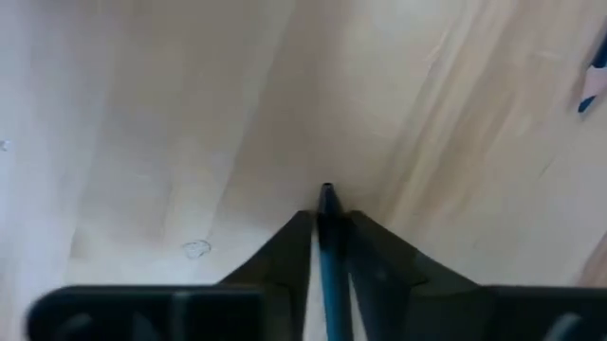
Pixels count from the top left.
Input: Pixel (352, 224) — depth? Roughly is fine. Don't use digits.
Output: Ninety millimetres
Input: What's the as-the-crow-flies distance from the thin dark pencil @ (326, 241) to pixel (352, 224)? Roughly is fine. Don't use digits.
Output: Nine millimetres
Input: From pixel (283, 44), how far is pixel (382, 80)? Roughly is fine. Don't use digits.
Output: Twenty-eight millimetres
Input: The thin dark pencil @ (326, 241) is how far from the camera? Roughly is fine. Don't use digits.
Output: Ninety-two millimetres
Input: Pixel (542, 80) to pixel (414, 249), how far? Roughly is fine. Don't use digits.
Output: Sixty-one millimetres
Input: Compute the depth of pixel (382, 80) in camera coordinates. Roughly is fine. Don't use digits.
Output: Eighty-three millimetres
